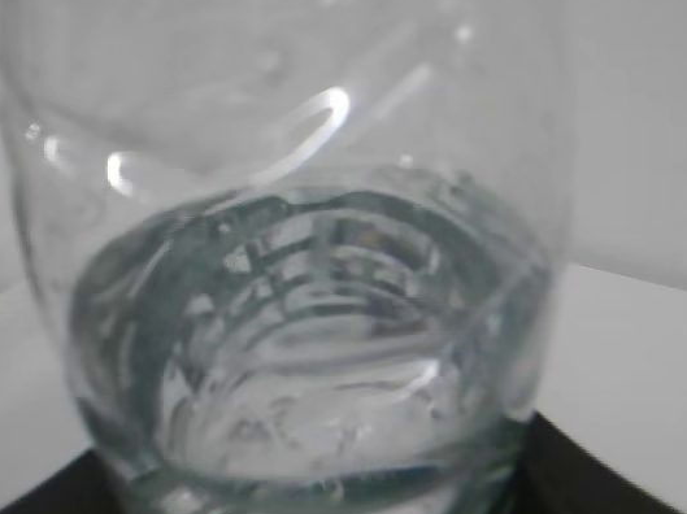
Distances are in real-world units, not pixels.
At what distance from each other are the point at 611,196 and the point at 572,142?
52mm

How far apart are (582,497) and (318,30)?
0.394 m

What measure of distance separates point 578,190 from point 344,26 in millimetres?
218

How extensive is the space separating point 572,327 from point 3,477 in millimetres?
359

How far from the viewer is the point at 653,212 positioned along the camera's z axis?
47.6 centimetres

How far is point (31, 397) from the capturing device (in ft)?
1.256

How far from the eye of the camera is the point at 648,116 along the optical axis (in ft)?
1.457

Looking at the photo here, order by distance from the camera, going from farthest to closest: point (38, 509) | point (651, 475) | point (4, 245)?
1. point (4, 245)
2. point (651, 475)
3. point (38, 509)

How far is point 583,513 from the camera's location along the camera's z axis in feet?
0.234

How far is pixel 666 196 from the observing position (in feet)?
1.531

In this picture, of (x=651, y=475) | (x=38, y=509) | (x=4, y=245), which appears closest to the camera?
(x=38, y=509)

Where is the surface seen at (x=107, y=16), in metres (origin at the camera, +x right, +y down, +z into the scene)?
(-0.178, -0.181, 0.478)

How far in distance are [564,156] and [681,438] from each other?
0.694 ft

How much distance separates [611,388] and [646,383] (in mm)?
23

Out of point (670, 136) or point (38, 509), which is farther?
point (670, 136)

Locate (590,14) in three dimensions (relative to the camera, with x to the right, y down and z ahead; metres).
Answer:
(0.164, -0.161, 0.427)

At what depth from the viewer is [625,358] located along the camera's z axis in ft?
1.370

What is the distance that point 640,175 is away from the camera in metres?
0.468

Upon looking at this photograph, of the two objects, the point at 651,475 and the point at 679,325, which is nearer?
the point at 651,475

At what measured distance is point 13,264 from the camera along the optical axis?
517 millimetres

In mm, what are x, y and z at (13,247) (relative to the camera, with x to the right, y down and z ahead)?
(-282, -8, 543)

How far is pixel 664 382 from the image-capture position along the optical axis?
0.398 meters

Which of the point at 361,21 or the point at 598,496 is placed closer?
the point at 598,496
